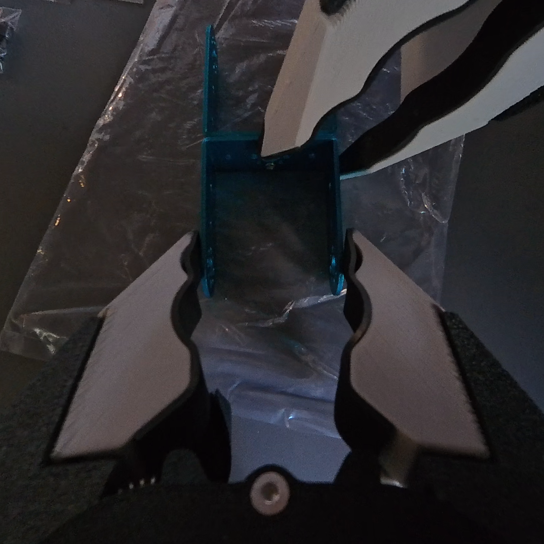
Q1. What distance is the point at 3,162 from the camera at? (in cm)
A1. 16.7 centimeters

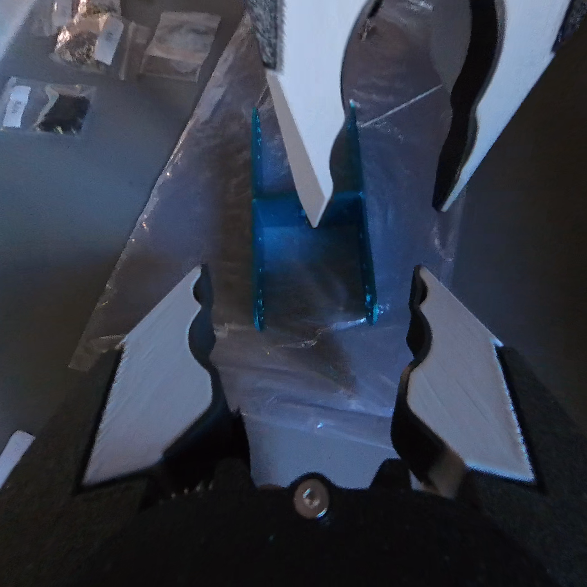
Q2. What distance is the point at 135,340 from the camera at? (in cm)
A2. 9.3 centimeters

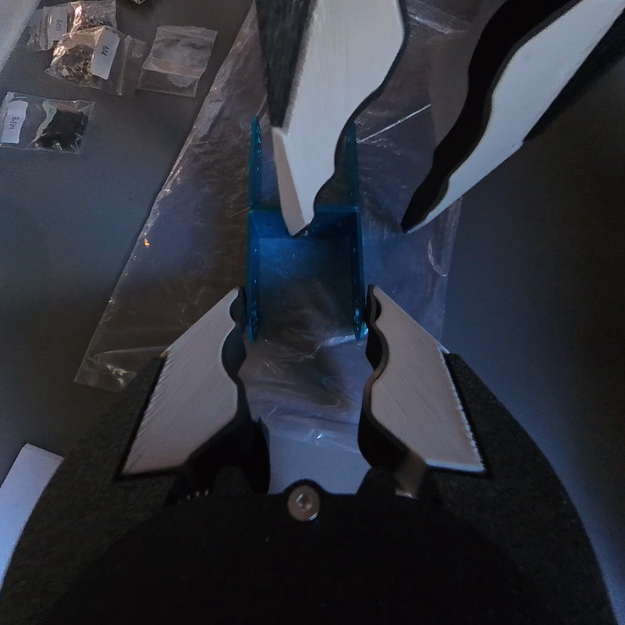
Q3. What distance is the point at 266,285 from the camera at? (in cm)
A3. 16.0 centimeters

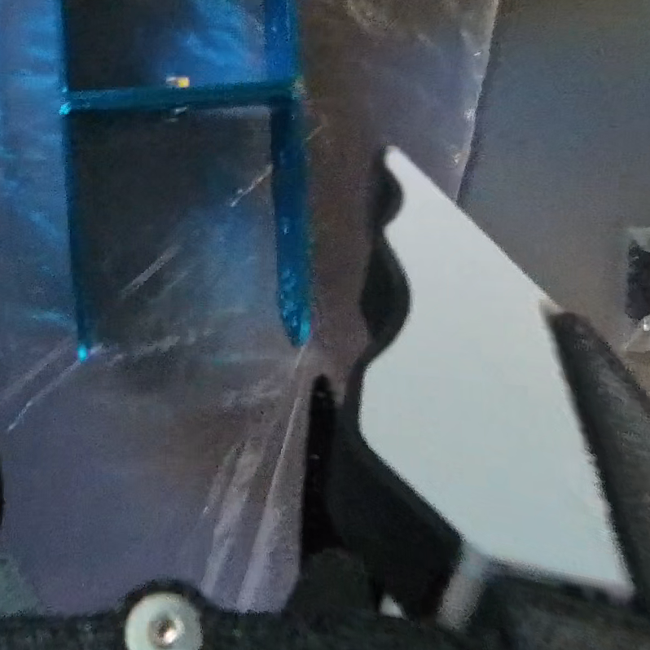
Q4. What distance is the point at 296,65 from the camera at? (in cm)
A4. 15.1 centimeters

